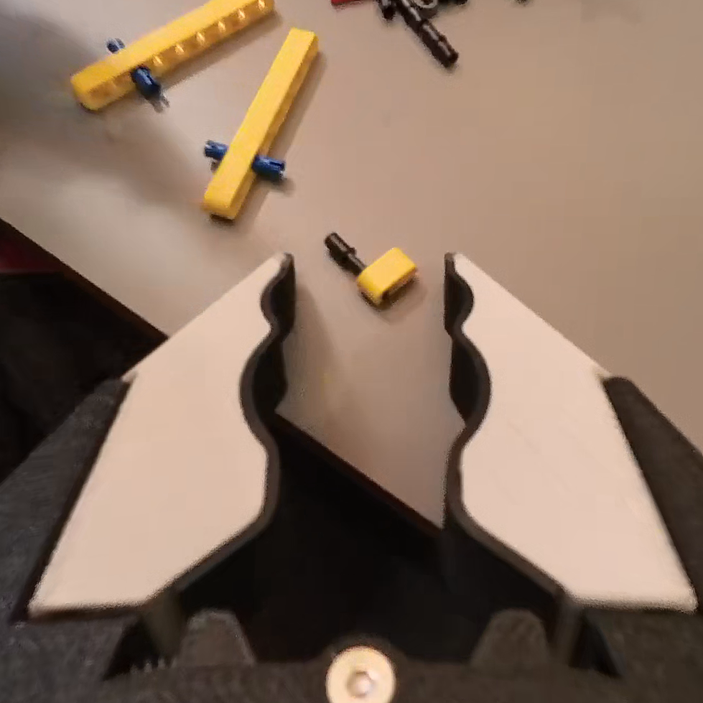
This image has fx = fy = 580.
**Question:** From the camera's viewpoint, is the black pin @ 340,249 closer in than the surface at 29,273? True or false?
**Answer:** True.

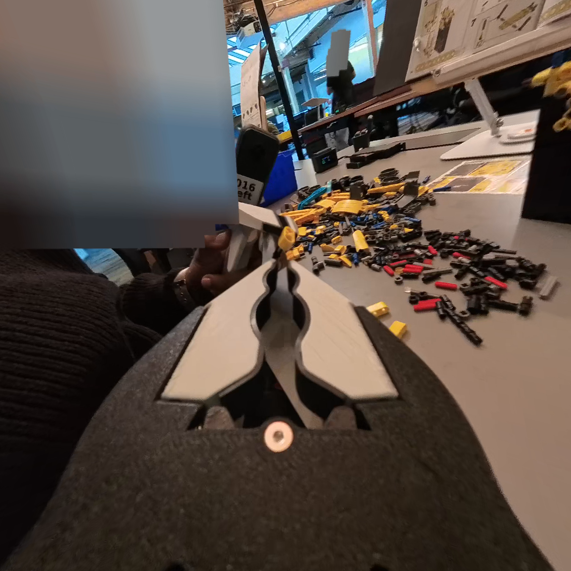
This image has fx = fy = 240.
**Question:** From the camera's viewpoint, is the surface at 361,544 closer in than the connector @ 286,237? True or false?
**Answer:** True.

